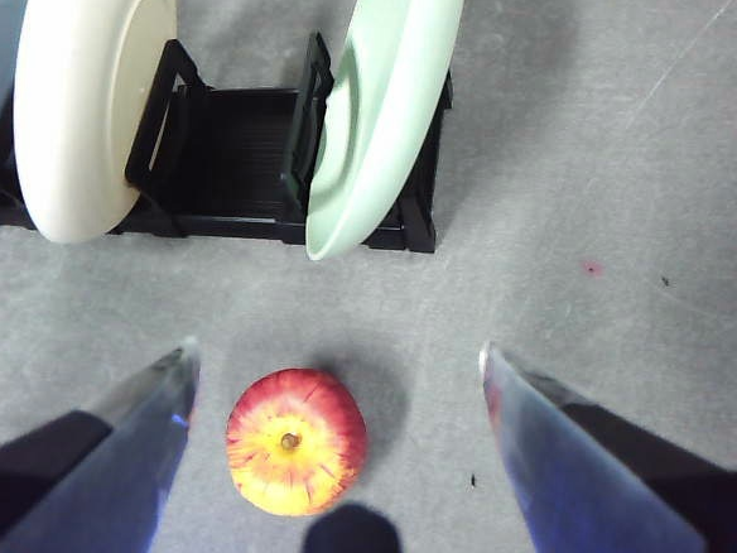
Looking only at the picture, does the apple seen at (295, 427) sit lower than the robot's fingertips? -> yes
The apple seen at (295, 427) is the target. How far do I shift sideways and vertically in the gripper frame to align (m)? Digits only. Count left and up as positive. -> [0.023, -0.112]
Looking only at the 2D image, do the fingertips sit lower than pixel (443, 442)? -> no
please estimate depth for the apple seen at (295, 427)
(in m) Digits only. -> 0.282
